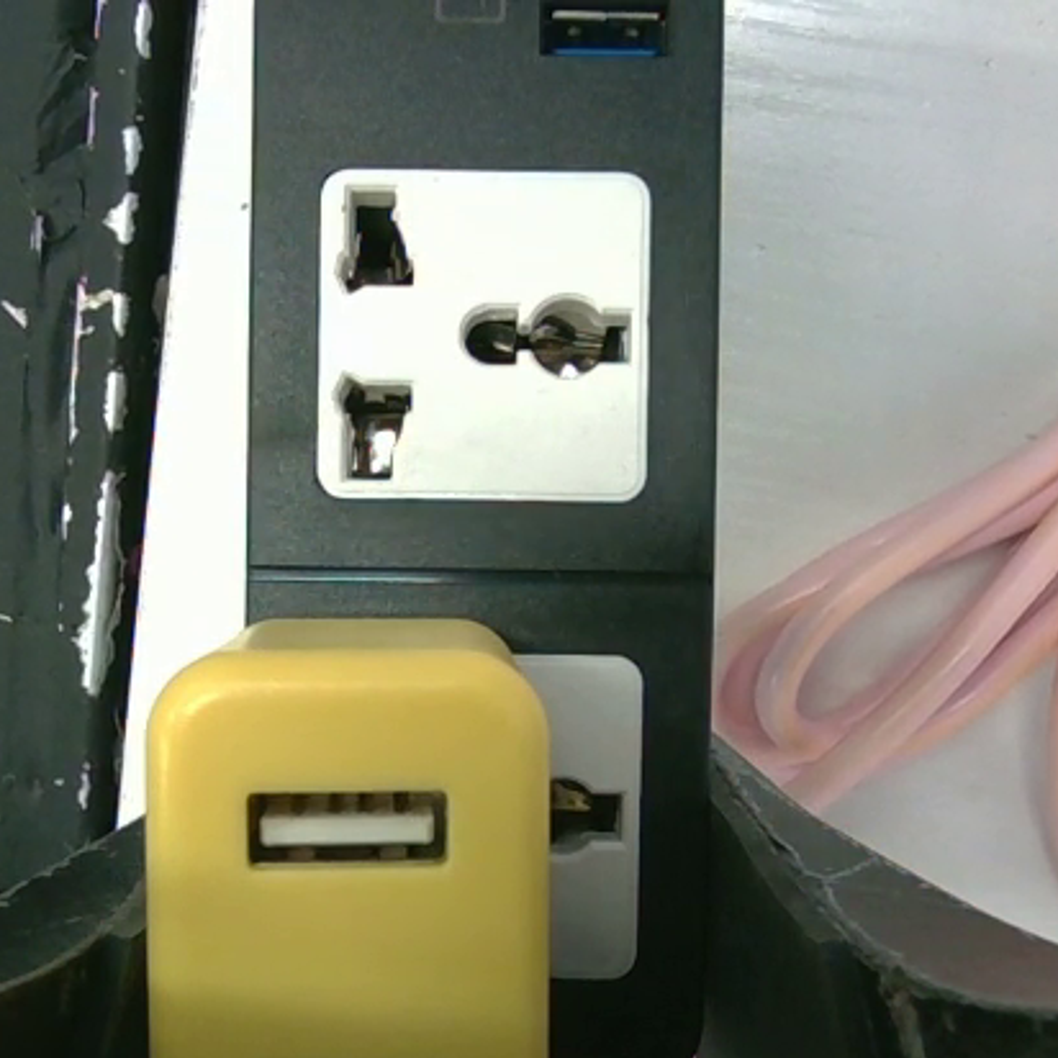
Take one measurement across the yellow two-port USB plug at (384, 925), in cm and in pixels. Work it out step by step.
Actual span ≈ 2.6 cm
Edge pixels: (147, 925), (548, 925)
Span in the image = 548 - 147 = 401 px
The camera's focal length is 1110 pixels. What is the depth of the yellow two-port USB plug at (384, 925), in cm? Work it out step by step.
Depth = focal length · actual span / span in the image = 1110 · 2.6 / 401 = 7.2 cm
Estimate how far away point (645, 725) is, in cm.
11.4
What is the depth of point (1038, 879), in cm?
21.3
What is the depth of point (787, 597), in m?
0.193
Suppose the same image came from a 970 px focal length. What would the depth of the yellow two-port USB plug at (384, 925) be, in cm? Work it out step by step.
Depth = focal length · actual span / span in the image = 970 · 2.6 / 401 = 6.3 cm
